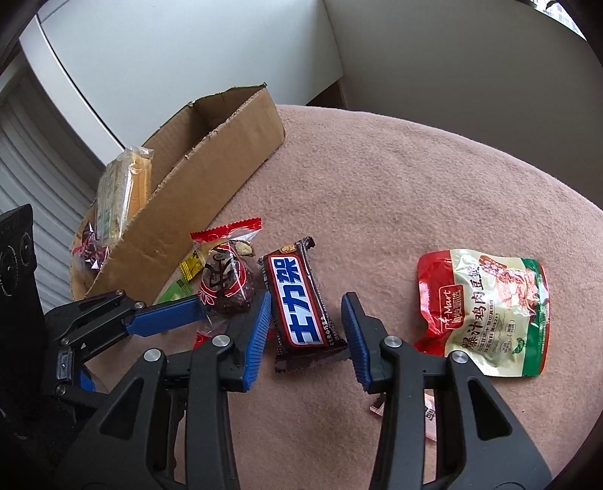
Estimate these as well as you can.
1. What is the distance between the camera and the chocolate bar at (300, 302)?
Looks like 4.2 inches.
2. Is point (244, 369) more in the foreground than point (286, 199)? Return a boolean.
True
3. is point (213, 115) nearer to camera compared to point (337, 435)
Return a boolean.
False
